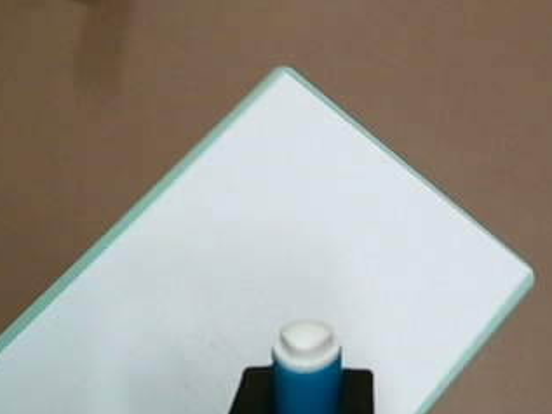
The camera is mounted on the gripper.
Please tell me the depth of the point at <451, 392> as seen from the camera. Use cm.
Roughly 39.2 cm from the viewpoint.

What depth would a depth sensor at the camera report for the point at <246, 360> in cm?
Estimated at 41.4 cm.

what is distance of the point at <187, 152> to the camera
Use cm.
I'd estimate 46.0 cm.

